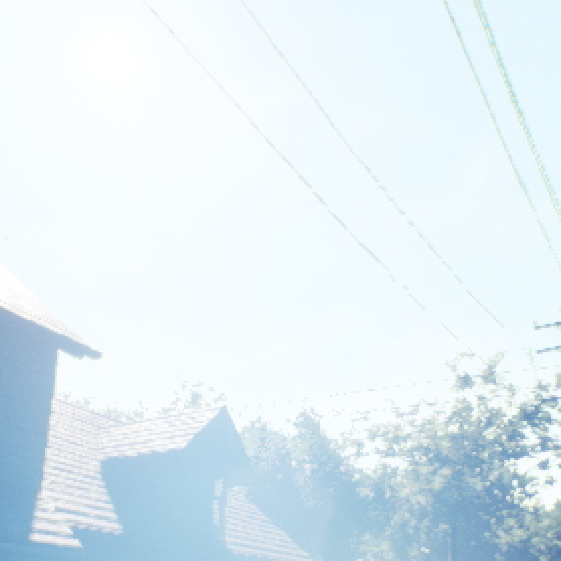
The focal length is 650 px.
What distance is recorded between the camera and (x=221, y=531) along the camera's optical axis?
50.6 feet

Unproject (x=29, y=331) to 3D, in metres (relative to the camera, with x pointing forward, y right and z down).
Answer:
(11.47, -4.56, 0.97)

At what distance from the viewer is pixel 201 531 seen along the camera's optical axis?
48.4 feet

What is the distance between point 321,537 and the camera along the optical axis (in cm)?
7245

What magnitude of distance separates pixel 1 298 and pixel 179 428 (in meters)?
5.63

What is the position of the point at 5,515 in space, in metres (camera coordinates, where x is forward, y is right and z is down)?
(9.30, -4.31, 3.65)

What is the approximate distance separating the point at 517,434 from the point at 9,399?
45.6 metres

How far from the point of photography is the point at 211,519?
15.5 meters

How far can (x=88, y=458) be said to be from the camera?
48.9 feet

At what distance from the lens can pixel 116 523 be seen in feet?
40.1

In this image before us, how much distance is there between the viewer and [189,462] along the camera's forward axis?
15.1m

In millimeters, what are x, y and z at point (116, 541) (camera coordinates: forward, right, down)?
(11594, -3189, 5057)

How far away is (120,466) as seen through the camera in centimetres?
1490

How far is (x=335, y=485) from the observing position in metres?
71.7
